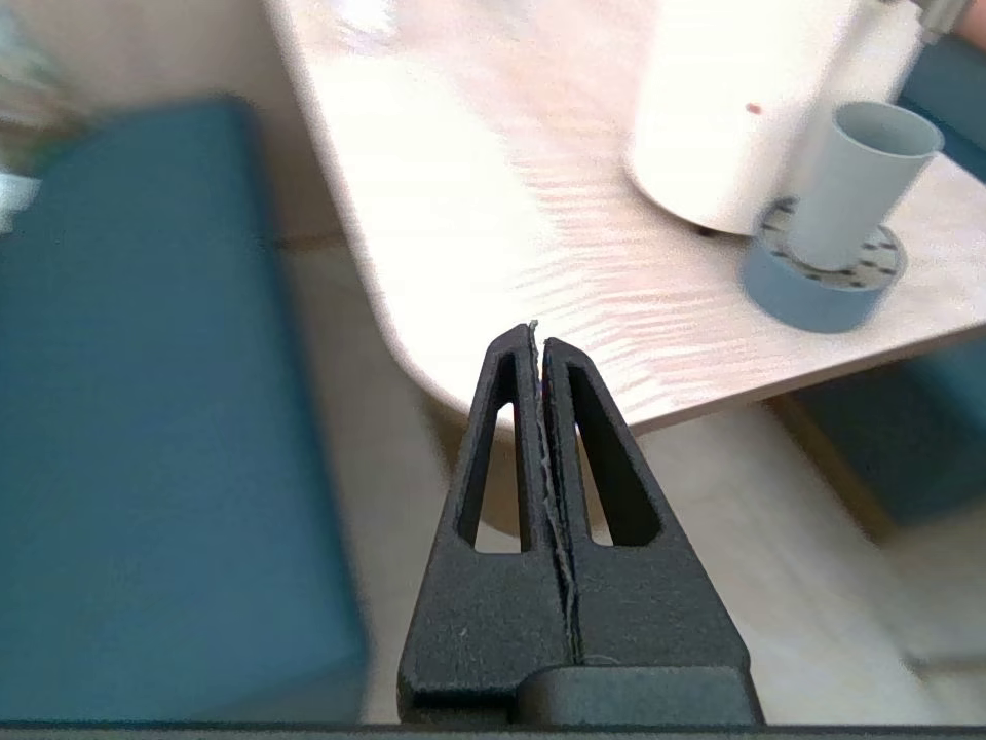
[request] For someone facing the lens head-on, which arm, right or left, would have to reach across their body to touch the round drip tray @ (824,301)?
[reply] right
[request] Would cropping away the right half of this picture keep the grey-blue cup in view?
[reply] no
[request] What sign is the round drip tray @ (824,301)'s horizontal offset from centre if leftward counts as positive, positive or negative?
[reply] negative
